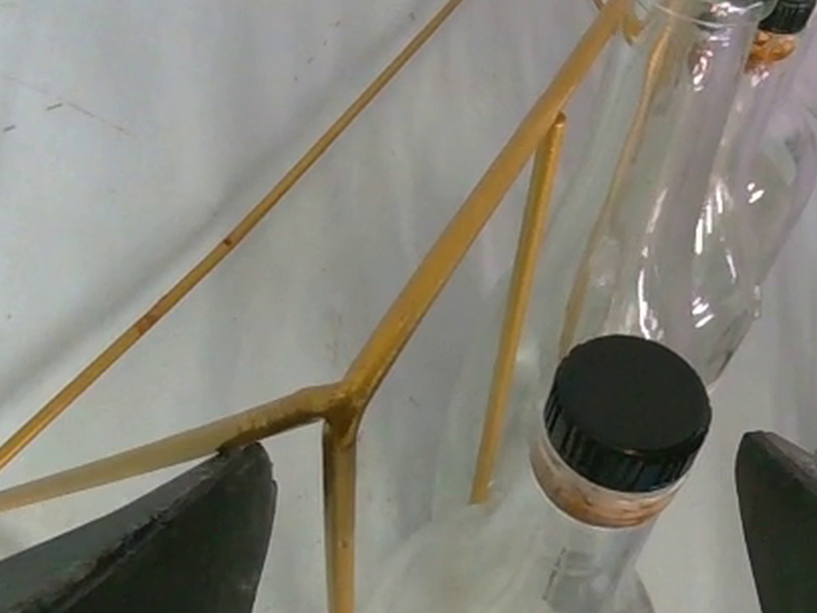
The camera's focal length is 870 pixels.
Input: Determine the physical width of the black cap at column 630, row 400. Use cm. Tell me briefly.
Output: About 2.7 cm, judging by the image.
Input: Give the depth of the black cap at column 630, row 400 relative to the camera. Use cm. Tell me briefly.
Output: Around 15.1 cm.
